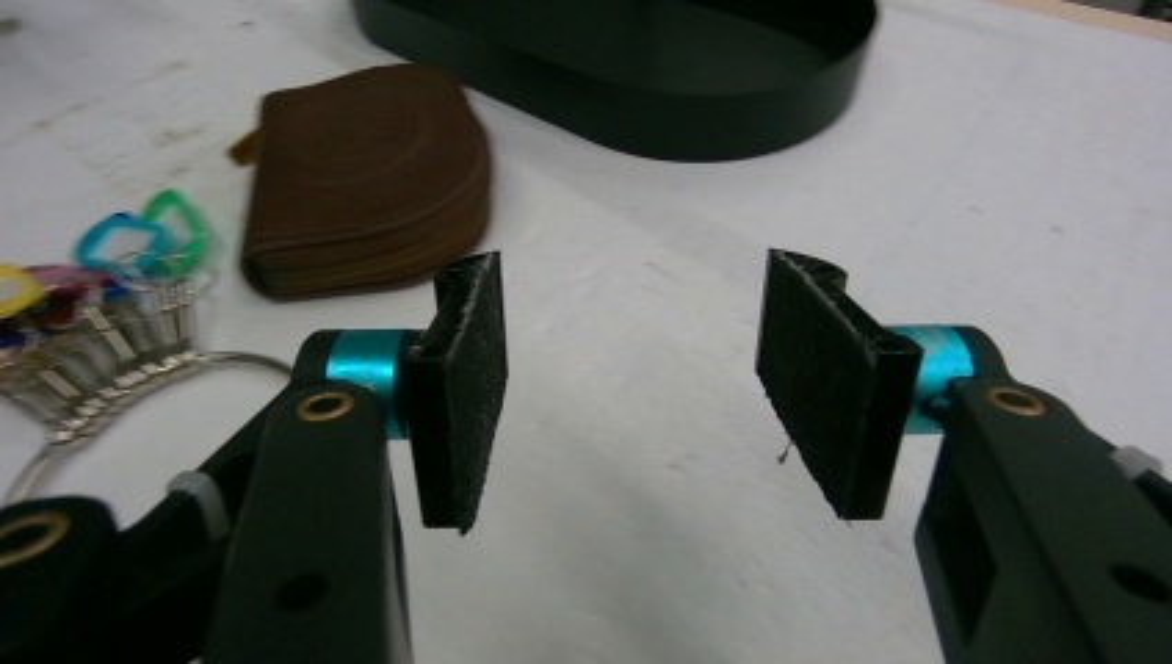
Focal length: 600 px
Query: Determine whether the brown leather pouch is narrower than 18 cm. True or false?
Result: True.
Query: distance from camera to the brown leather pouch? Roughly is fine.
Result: Around 19 cm.
